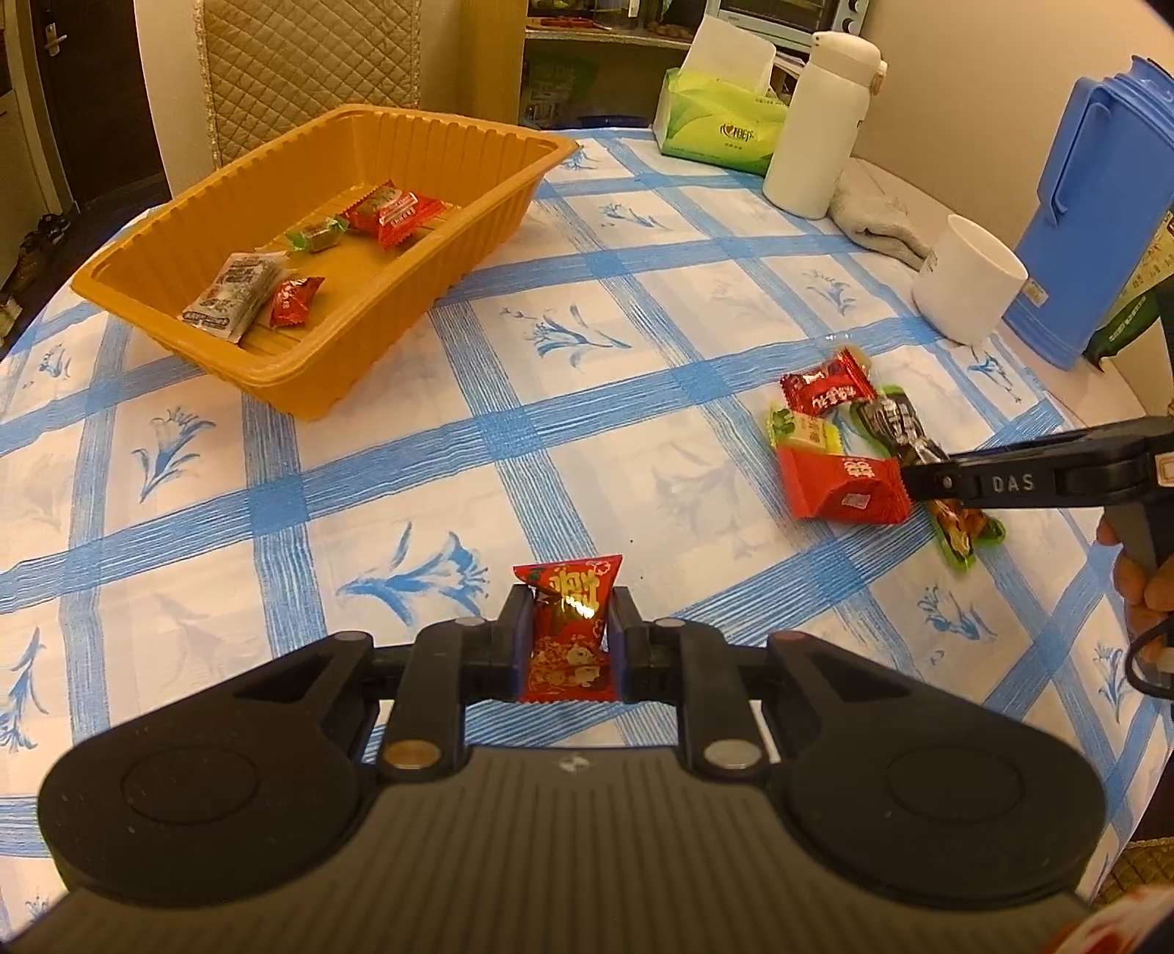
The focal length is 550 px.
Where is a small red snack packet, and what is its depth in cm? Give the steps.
Location: (571, 621)
Opposite edges: (568, 561), (570, 701)
Apparent span = √((570 - 568)² + (701 - 561)²) = 140 px
True span ≈ 3.9 cm
Depth = focal length × true span / apparent span = 550 × 3.9 / 140 = 15.3 cm
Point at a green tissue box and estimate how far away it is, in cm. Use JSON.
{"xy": [715, 122], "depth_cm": 44.6}
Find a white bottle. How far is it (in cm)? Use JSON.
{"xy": [819, 124], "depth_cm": 37.2}
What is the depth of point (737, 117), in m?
0.446
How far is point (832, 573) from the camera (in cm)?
22.7
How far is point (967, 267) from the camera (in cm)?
31.3
